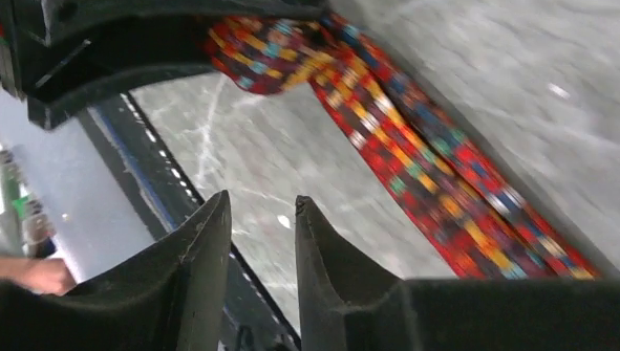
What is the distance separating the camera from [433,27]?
0.180 metres

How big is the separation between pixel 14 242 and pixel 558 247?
106.6 centimetres

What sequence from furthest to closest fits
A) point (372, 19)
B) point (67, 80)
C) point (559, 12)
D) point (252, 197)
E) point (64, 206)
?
point (64, 206) → point (252, 197) → point (372, 19) → point (67, 80) → point (559, 12)

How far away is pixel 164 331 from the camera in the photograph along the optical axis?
0.067m

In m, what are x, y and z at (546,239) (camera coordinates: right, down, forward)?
(0.088, 0.024, 0.178)

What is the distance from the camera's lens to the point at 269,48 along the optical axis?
7.69 inches

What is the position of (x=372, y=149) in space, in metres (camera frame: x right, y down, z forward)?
(0.029, -0.012, 0.214)

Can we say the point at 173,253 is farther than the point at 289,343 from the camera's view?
No

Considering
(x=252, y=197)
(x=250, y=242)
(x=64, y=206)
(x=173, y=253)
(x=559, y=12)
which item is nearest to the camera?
(x=173, y=253)

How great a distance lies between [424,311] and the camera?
3.3 cm

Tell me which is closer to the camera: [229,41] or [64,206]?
[229,41]

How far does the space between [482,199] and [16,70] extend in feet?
0.605

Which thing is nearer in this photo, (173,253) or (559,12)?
(173,253)

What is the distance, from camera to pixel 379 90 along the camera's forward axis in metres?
0.199

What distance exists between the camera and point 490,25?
0.544ft

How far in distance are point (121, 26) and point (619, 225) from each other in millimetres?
211

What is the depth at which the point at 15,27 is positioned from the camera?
138 millimetres

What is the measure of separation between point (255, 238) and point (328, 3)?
18.5 centimetres

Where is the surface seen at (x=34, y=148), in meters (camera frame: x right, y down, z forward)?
(-0.434, -0.042, 0.682)

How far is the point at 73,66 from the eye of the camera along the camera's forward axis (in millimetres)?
179

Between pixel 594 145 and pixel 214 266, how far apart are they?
13.3 cm

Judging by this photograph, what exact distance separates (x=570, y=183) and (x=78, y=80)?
0.193 meters

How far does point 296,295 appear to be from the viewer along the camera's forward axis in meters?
0.324
